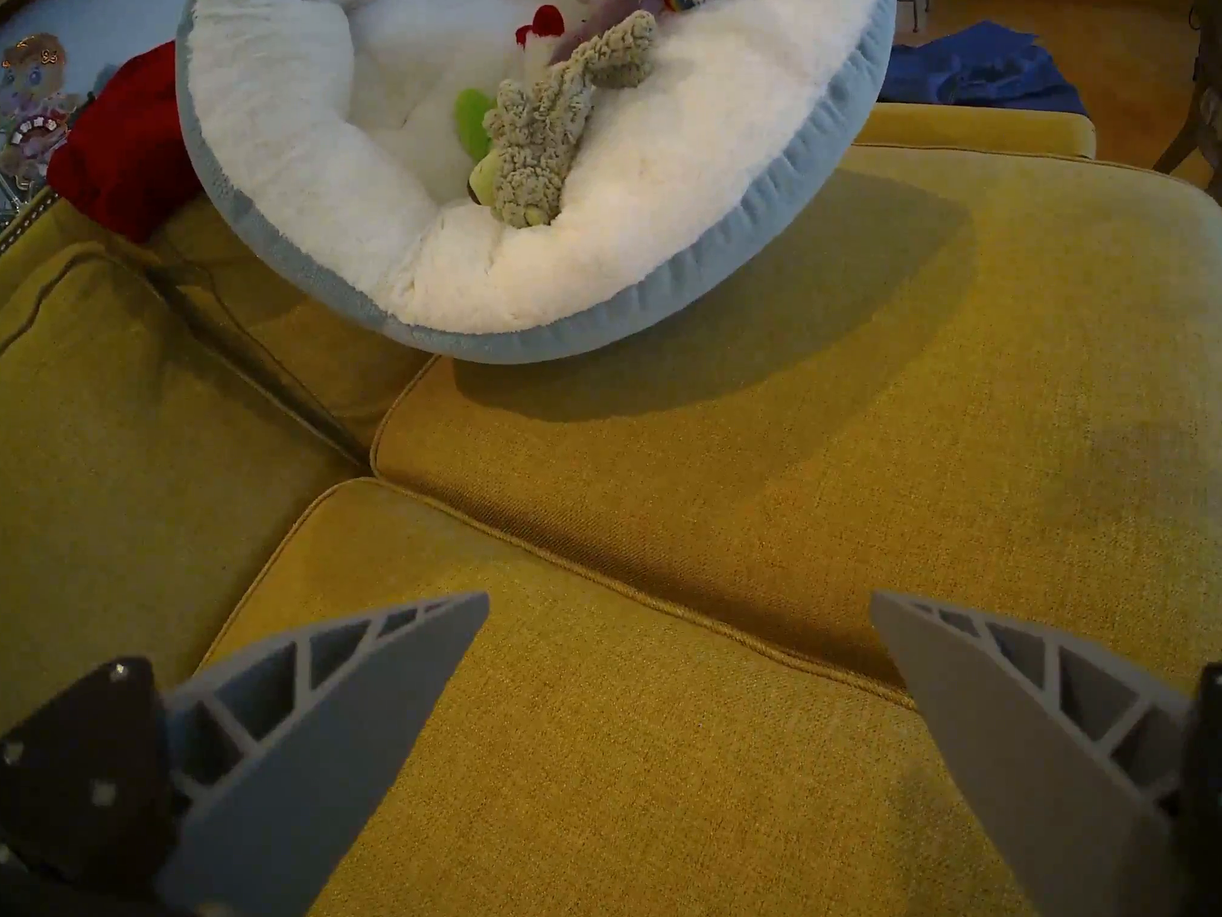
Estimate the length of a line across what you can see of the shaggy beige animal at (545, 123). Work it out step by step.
Actual size ≈ 12.3 cm
Endpoints: (491, 208), (606, 30)
Size in the image = √((606 - 491)² + (208 - 30)²) = 212 px
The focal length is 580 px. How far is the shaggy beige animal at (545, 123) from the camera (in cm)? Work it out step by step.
Depth = focal length × actual size / size in the image = 580 × 12.3 / 212 = 33.7 cm
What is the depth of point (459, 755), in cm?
28.5
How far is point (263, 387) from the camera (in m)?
0.475
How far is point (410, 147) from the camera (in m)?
0.457
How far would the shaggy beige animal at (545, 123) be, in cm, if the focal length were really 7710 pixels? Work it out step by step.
Depth = focal length × actual size / size in the image = 7710 × 12.3 / 212 = 447.3 cm
